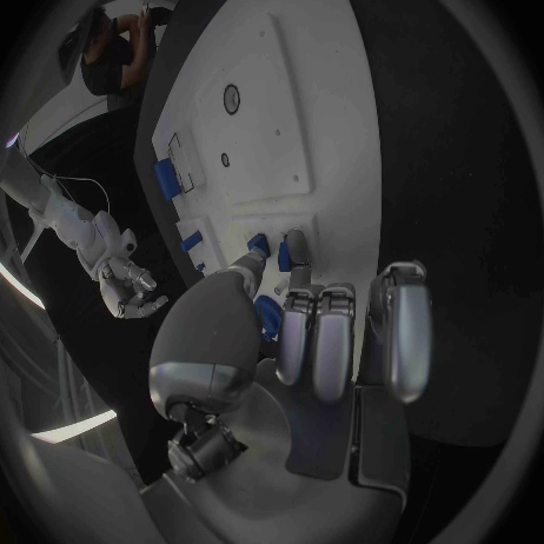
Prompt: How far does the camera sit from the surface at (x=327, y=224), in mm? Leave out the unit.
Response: 122

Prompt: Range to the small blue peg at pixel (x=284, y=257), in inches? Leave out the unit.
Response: 5

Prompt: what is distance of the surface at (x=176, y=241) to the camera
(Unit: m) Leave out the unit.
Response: 0.47

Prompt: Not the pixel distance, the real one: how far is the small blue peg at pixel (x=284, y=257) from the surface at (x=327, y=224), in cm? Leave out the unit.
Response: 4

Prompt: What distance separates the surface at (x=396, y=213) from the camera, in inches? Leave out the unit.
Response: 3

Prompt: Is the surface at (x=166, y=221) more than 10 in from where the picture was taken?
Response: Yes

